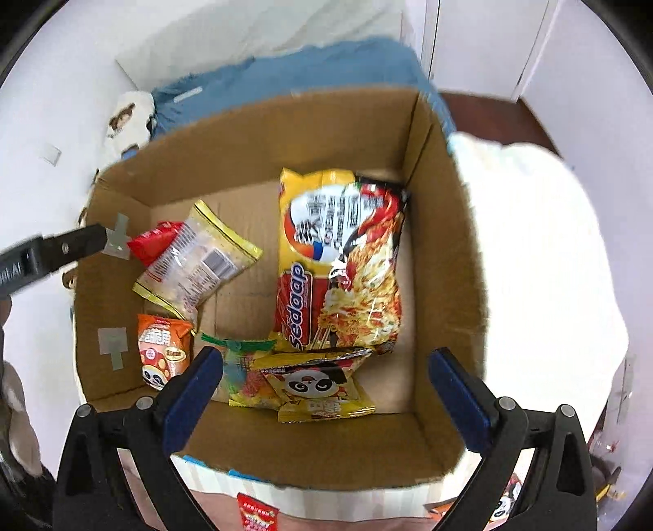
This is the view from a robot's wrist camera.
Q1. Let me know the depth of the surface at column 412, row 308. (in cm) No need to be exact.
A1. 21cm

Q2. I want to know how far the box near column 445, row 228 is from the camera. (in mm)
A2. 150mm

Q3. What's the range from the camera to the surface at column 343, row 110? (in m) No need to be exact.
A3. 0.15m

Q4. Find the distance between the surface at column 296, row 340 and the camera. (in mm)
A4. 186mm

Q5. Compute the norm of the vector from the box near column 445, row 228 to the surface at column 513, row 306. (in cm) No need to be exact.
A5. 13cm

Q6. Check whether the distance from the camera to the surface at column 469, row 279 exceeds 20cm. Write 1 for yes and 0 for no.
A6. 0

